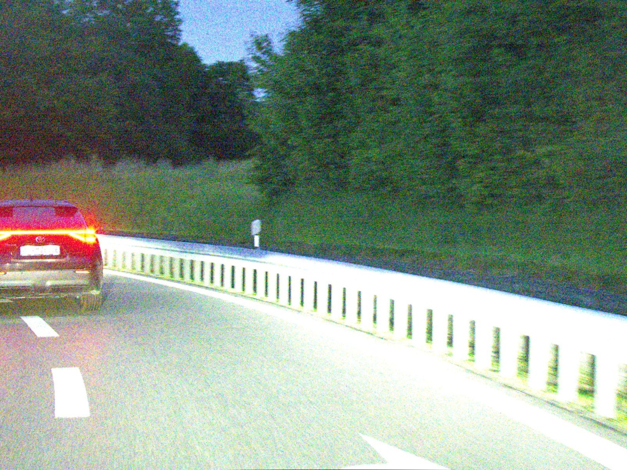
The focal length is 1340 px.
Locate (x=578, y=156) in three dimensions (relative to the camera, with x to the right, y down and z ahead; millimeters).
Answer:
(3348, -988, 16955)

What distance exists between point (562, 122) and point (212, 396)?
9840mm

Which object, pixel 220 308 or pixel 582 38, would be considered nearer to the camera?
pixel 582 38

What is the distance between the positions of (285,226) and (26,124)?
34040mm

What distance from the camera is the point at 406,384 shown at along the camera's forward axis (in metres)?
11.4

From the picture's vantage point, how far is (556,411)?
32.1 feet

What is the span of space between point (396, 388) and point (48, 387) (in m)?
2.99

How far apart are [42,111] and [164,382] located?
45.8 metres

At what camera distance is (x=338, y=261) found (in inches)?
796

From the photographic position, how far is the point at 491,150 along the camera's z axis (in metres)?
20.5

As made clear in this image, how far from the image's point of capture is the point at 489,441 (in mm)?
8589

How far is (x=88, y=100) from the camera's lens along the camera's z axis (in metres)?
60.7

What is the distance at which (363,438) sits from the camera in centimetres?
886

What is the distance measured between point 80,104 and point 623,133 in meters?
46.3

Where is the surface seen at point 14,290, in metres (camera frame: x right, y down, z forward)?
(-3.86, 0.71, 17.38)

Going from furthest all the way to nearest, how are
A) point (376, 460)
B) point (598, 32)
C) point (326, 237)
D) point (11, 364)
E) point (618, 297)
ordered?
point (326, 237)
point (598, 32)
point (11, 364)
point (618, 297)
point (376, 460)

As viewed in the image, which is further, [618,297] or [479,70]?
[479,70]

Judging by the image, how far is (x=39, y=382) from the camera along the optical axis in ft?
38.5

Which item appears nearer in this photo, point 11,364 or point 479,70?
point 11,364

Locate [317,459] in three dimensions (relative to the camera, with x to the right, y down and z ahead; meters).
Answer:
(0.03, 1.36, 8.18)

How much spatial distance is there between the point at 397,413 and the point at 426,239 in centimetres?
933

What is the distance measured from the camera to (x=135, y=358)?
13.5 metres

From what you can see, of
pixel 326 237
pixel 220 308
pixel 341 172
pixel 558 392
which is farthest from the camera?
pixel 341 172
